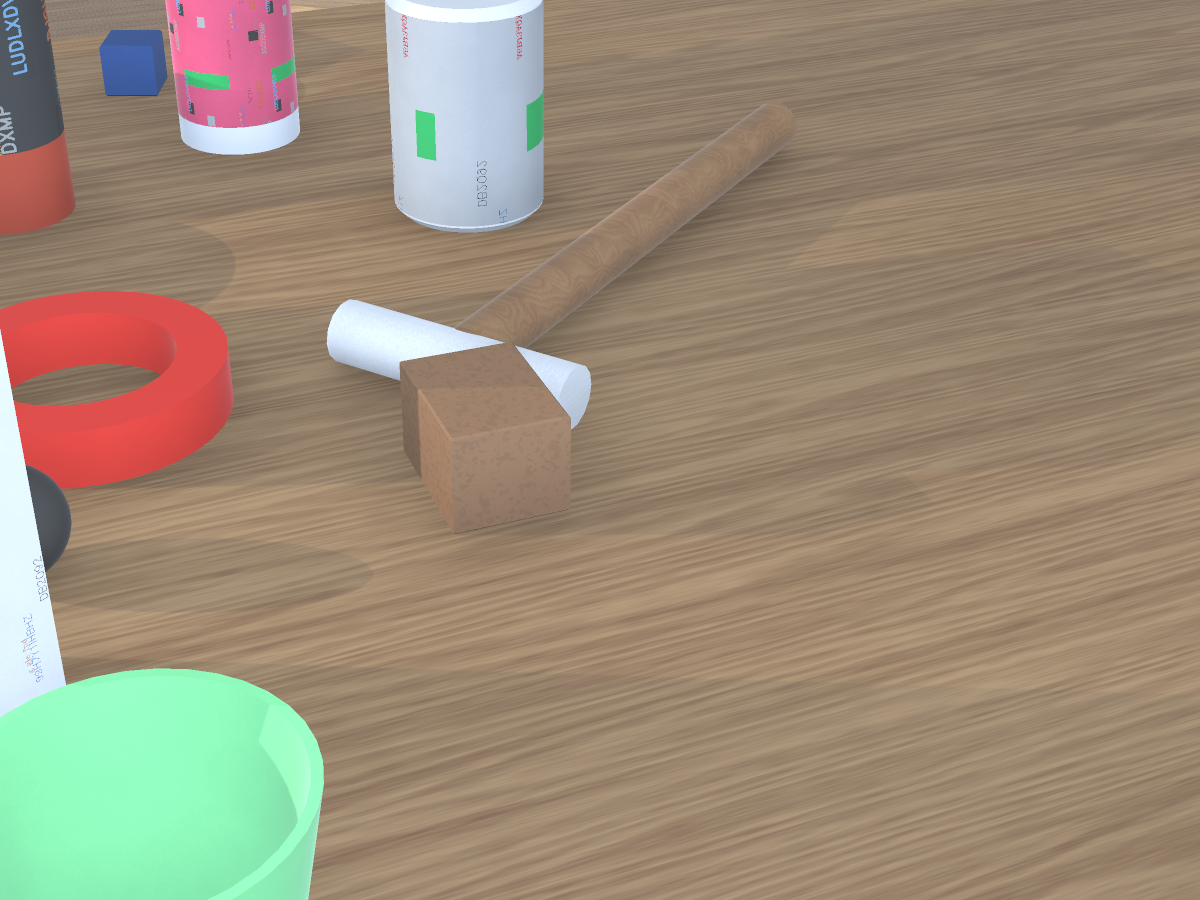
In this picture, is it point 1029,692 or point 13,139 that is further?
point 13,139

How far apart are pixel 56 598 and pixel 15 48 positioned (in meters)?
0.322

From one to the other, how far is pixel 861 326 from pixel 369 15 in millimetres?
499

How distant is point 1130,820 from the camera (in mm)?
508

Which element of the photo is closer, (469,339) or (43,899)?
(43,899)

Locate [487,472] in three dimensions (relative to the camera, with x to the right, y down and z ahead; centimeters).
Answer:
(-4.0, 0.8, 61.8)

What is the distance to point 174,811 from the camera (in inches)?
17.62

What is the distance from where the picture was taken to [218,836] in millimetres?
449

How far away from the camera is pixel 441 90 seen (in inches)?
31.70

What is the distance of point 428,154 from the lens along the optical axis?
82.5cm

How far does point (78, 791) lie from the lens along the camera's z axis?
17.18 inches

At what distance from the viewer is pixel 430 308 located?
77.7cm

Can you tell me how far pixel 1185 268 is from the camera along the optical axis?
2.705 feet

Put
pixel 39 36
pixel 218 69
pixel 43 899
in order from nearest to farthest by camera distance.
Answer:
pixel 43 899
pixel 39 36
pixel 218 69

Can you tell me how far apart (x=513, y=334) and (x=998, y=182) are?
32.2 cm

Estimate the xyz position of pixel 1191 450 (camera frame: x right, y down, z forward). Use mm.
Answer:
(231, 0, 684)

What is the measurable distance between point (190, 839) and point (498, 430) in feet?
0.674
